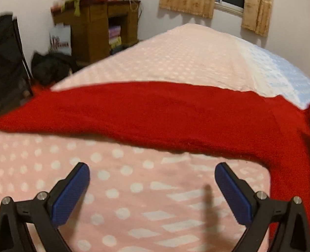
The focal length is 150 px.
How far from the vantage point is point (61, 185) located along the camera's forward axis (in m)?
0.07

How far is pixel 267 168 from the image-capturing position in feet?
0.46

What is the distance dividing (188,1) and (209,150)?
2.15 m

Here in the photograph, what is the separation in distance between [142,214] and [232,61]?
477 millimetres

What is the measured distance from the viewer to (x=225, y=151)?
0.15 meters

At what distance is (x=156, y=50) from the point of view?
36.3 cm

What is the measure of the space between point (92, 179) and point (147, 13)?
7.832 feet

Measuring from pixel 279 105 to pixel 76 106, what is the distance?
38.0cm

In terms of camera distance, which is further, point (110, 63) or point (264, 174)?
point (110, 63)

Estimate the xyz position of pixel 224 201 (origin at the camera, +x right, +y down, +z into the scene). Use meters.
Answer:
(0.061, 0.067, 0.110)

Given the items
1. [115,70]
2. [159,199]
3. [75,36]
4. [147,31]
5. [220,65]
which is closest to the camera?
[159,199]

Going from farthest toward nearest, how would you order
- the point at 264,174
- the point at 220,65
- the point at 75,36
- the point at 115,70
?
the point at 75,36, the point at 220,65, the point at 115,70, the point at 264,174

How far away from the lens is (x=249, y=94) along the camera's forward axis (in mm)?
247

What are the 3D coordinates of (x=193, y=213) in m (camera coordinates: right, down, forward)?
(0.031, 0.070, 0.102)

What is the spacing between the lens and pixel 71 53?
1276 mm

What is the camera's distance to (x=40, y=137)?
0.13 meters

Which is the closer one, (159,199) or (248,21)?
(159,199)

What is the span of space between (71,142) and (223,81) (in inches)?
11.36

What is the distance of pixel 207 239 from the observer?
86 millimetres

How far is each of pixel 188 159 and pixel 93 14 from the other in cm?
151.8

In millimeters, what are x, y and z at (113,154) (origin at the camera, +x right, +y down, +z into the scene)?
(-38, 27, 133)

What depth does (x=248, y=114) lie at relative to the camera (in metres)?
0.20

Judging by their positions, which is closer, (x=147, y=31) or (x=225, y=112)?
(x=225, y=112)
